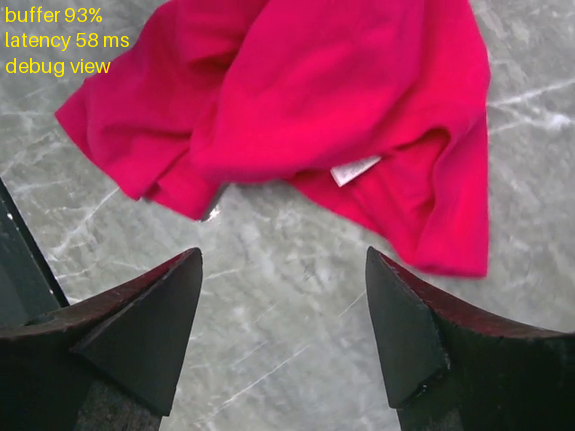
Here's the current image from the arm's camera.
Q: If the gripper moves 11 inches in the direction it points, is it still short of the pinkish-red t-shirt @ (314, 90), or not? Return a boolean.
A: False
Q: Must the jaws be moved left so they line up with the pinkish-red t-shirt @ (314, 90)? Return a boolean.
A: False
